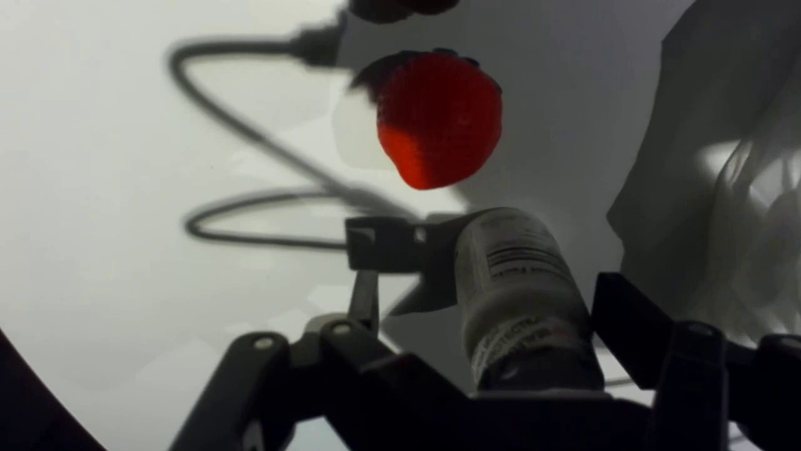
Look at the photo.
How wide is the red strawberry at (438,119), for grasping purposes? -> 43 millimetres
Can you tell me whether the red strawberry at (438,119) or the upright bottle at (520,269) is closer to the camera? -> the red strawberry
